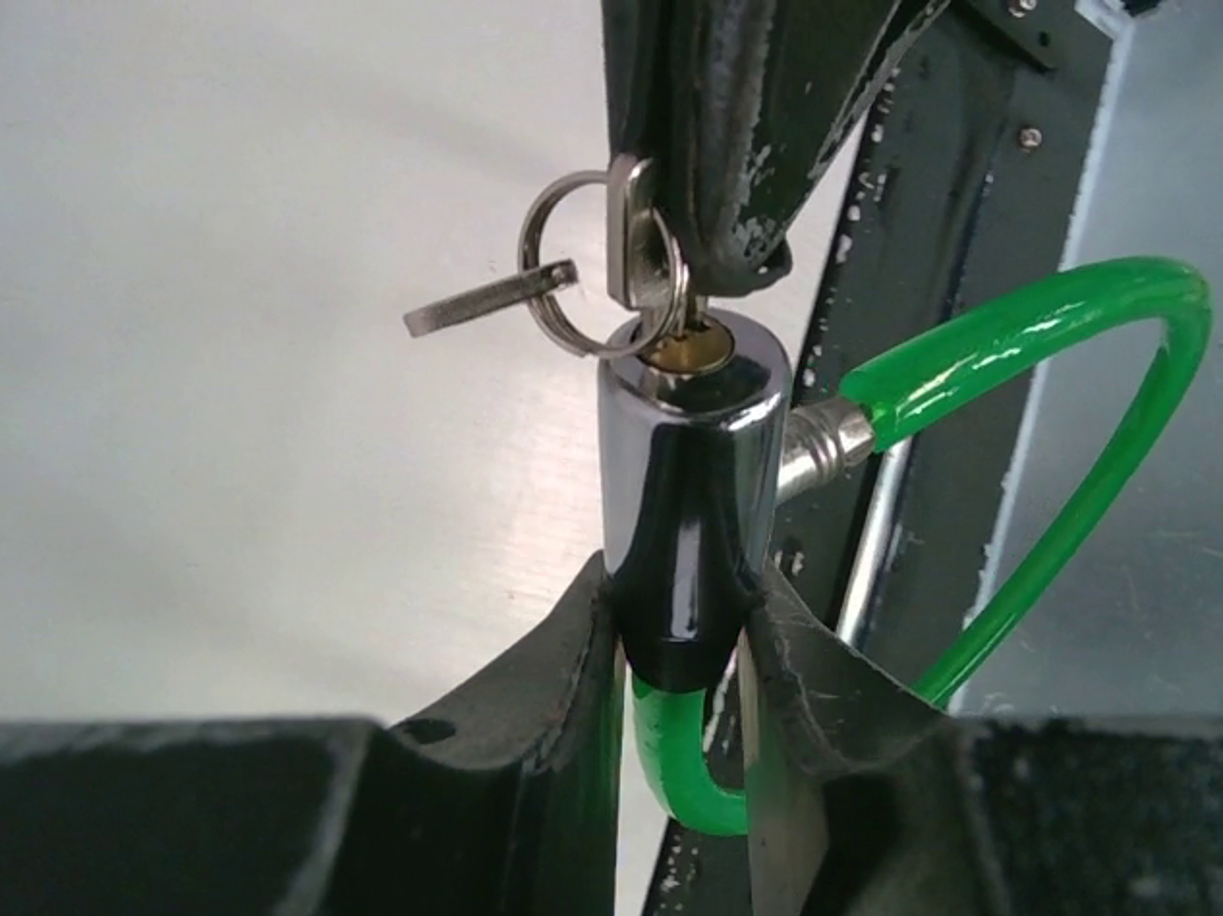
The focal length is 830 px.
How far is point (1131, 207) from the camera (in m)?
0.40
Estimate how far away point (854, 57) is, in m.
0.07
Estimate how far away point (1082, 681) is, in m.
0.41
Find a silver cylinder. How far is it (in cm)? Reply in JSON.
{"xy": [686, 426], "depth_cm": 8.8}
